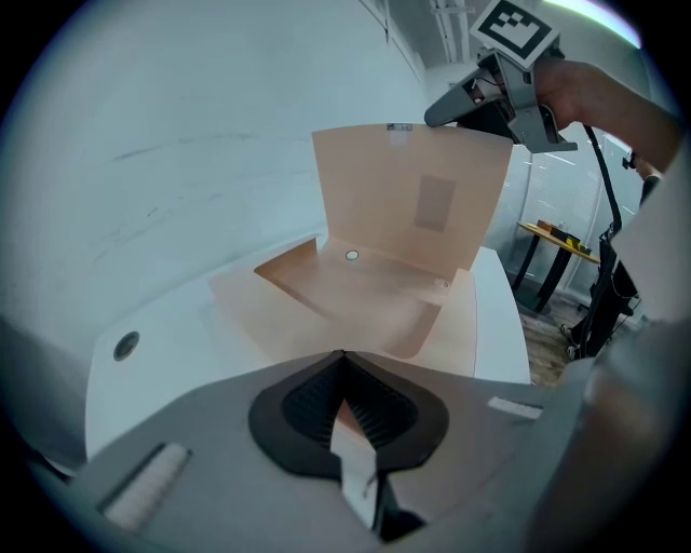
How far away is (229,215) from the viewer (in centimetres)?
34.8

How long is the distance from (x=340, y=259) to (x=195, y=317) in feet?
0.98

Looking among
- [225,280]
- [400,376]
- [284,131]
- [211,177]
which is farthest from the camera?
[284,131]

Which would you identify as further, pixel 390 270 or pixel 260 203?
pixel 260 203

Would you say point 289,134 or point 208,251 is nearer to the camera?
point 208,251

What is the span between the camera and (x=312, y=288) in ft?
0.92

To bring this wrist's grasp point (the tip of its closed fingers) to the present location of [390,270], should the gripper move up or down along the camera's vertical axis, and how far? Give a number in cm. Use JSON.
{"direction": "up", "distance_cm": 5.8}

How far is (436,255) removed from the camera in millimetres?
293

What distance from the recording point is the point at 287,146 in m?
0.41

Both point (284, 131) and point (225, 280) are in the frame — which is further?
point (284, 131)

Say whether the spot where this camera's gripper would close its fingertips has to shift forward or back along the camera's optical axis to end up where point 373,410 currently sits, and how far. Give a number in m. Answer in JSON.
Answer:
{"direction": "back", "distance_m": 0.035}

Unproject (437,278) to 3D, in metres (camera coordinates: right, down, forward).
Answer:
(0.187, 0.011, 0.301)

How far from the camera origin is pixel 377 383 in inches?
2.78

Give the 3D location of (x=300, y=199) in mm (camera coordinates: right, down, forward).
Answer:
(-149, -250, 515)

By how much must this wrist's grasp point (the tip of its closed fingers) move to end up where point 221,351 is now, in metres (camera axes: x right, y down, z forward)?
(-0.169, 0.050, 0.061)

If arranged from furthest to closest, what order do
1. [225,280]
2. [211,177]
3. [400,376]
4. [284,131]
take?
[284,131], [211,177], [225,280], [400,376]

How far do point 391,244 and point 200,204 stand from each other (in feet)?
1.45

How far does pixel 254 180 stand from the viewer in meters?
0.37

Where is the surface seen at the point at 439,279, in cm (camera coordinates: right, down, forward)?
(19.1, 1.3, 29.9)

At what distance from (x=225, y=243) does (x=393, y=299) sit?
416mm

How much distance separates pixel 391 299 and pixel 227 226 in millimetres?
417

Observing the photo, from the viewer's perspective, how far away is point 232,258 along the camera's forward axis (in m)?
0.38

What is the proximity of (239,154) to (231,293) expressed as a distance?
36.9 cm

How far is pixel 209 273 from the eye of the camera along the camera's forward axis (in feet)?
1.06

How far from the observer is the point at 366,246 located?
1.223 ft

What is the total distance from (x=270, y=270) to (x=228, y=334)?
0.12 metres

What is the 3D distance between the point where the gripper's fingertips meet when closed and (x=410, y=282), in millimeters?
216
